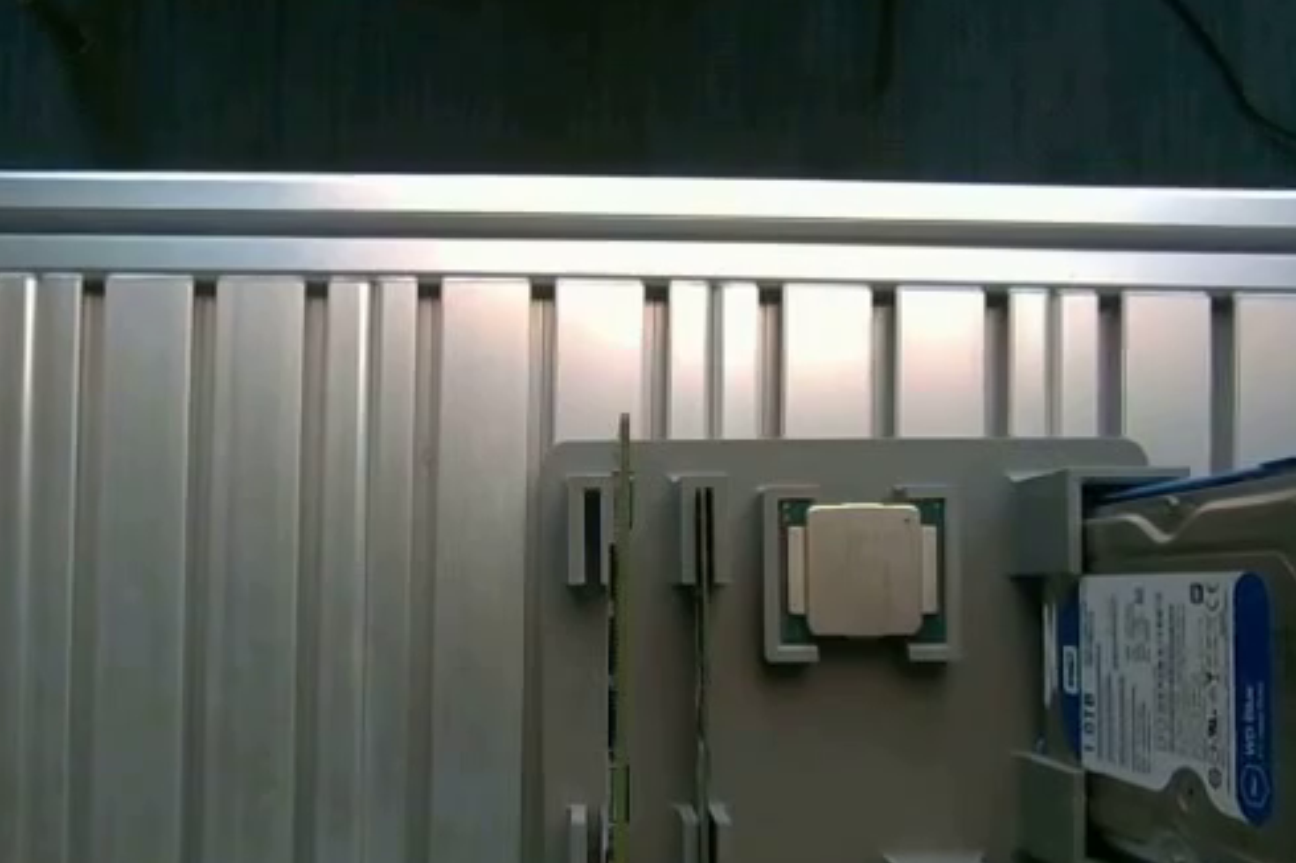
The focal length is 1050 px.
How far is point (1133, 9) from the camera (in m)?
1.240
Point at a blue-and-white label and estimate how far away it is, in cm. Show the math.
Position in the image: (1162, 655)
Endpoints: (1162, 575), (1162, 787)
Size in pixels = 787 - 575 = 212 px
Physical size ~ 5.7 cm
Depth = focal length * physical size / size in pixels = 1050 * 5.7 / 212 = 28.2 cm
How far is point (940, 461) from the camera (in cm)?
35.7
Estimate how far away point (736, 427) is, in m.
0.363
